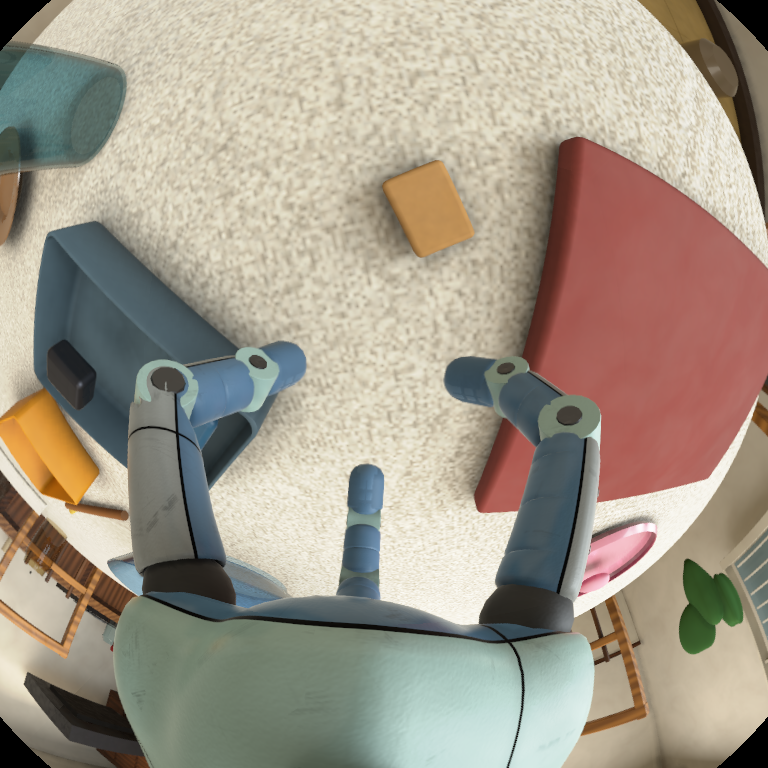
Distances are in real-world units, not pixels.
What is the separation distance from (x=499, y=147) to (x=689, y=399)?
0.784 ft

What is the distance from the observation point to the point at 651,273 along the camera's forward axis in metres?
0.119

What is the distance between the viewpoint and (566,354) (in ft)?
0.486

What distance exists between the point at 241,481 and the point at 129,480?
8.46 inches

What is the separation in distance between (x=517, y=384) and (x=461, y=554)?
283 mm

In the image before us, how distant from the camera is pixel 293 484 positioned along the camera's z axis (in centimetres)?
23.6

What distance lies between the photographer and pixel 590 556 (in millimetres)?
322

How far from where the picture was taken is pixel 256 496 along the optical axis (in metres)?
0.249

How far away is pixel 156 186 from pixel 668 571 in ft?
10.913

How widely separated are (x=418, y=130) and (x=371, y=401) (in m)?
0.158

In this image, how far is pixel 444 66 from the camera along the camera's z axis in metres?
0.091

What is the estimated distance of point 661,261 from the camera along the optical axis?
0.114 m

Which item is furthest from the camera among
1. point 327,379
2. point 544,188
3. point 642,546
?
point 642,546

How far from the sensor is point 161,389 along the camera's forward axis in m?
0.061

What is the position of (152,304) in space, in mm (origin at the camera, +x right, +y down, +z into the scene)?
(-128, -44, 131)

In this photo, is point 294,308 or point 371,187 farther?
point 294,308

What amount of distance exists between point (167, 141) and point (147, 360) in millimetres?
149

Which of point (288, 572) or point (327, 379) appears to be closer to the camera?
point (327, 379)

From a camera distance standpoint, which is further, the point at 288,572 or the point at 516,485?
the point at 288,572

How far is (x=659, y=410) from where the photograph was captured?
168 millimetres

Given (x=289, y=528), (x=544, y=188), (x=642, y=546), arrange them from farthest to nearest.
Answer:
1. (x=642, y=546)
2. (x=289, y=528)
3. (x=544, y=188)

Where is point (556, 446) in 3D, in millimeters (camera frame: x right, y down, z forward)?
(41, 15, 64)

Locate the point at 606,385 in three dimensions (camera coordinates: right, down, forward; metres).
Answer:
(0.140, 0.001, 0.157)
